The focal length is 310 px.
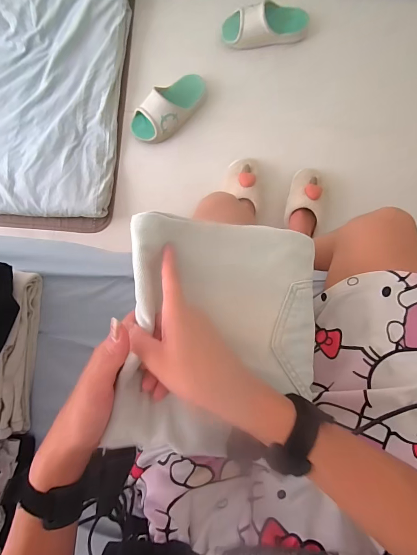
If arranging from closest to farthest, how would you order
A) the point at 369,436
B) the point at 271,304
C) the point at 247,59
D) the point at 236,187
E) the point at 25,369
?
1. the point at 271,304
2. the point at 369,436
3. the point at 25,369
4. the point at 236,187
5. the point at 247,59

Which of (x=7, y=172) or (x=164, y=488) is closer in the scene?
(x=164, y=488)

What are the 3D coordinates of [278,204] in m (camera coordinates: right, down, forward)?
(0.234, -0.243, 1.034)

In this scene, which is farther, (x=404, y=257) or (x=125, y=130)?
(x=125, y=130)

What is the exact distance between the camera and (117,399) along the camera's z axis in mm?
287

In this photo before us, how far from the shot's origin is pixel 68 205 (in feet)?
3.073

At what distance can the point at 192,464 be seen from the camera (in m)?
0.378

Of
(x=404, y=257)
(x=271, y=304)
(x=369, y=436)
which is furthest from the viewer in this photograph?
(x=404, y=257)

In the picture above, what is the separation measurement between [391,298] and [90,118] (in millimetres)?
995

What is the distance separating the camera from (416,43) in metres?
1.171

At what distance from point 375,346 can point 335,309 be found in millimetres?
70

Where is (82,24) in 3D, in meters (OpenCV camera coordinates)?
(-0.399, -0.802, 0.988)

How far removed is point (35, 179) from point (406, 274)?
1011 mm

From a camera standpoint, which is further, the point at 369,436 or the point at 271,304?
the point at 369,436

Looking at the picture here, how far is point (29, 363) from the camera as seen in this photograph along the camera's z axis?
1.598 feet

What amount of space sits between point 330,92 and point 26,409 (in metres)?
1.238

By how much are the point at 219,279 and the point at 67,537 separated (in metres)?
0.286

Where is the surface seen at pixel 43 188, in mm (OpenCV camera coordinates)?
(-502, -271, 953)

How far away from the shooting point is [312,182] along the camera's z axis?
923mm

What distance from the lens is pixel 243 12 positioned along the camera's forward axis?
3.178ft

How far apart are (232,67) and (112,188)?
1.780ft

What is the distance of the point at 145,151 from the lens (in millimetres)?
997

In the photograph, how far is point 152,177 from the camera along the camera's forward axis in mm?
1009
